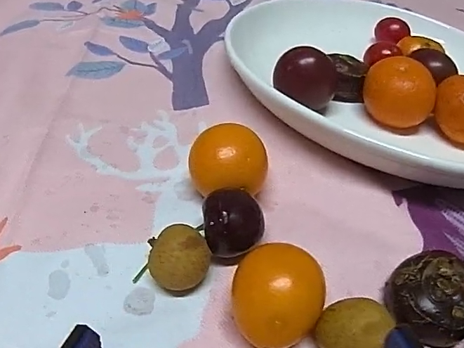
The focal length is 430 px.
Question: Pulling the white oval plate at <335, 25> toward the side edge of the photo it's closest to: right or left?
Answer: Right

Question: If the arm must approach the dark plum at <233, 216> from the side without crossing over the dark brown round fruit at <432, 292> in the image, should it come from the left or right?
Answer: Left

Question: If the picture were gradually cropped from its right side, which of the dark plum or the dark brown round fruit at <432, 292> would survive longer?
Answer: The dark plum

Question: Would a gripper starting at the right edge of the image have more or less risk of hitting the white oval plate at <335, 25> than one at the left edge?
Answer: More

